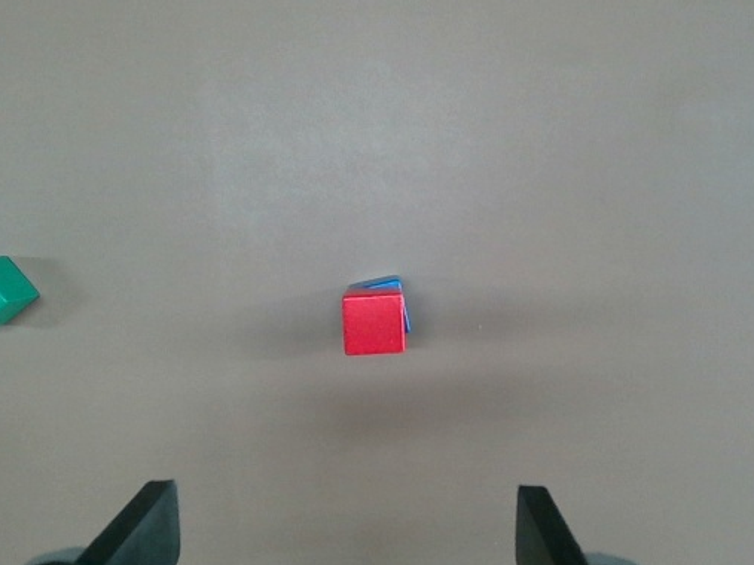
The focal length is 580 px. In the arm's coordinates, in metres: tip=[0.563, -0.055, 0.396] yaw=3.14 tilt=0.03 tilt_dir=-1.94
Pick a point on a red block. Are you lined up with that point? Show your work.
Red block: at (375, 330)
Where the gripper would land: (369, 330)
Offset right in the picture: about 0.005 m
Offset up in the picture: about -0.001 m
Picture right, in the arm's axes = (cos(yaw), sin(yaw)) = (cos(3.14), sin(3.14)) = (-1.000, 0.002)
Picture up, in the arm's axes = (-sin(yaw), cos(yaw)) = (-0.002, -1.000)
Move = offset right * picture right + offset up * picture up = 0.005 * (-1.000, 0.002) + (-0.001) * (-0.002, -1.000) = (-0.005, 0.001) m
New position = tip + move = (0.563, -0.055) + (-0.005, 0.001) = (0.558, -0.054) m
Length of the move = sqrt((-0.005)^2 + 0.001^2) = 0.005 m
Lined up (within 0.02 m)? 0.005 < 0.02, so yes
